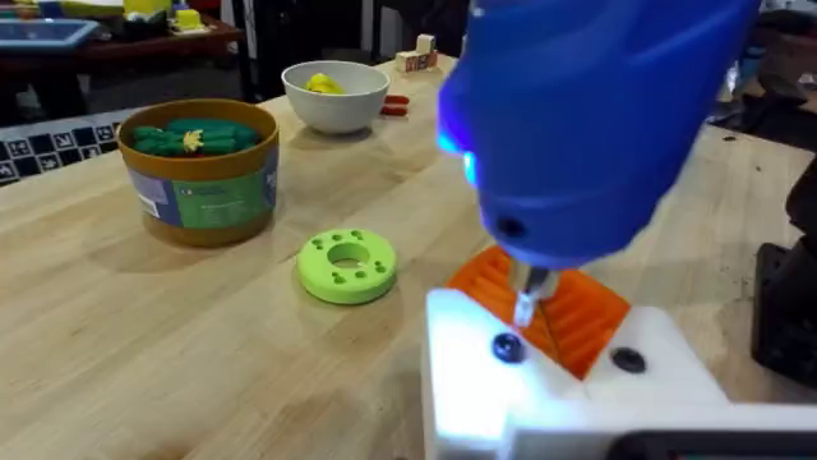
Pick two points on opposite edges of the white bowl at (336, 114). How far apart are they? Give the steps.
True size ≈ 13.0 cm
Edges: (287, 96), (384, 96)
Apparent size = 384 − 287 = 97 px
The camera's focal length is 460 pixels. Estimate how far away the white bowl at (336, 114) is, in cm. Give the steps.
Distance = focal length × true size / apparent size = 460 × 13.0 / 97 = 61.6 cm
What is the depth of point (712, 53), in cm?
8.7
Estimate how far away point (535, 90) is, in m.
0.093
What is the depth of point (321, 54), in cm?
232.2
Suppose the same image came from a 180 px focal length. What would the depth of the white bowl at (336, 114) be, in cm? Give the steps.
Distance = focal length × true size / apparent size = 180 × 13.0 / 97 = 24.1 cm
